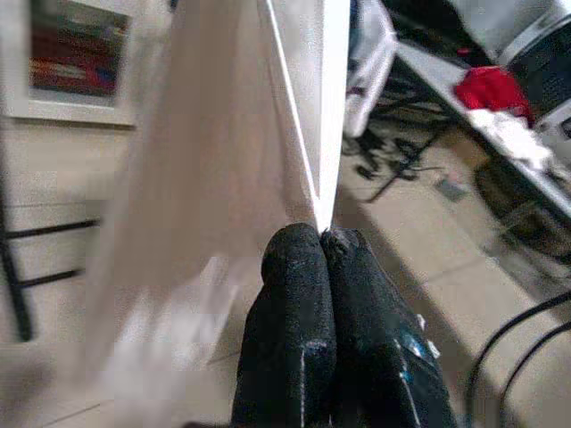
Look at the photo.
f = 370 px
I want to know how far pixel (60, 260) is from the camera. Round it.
about 84 cm
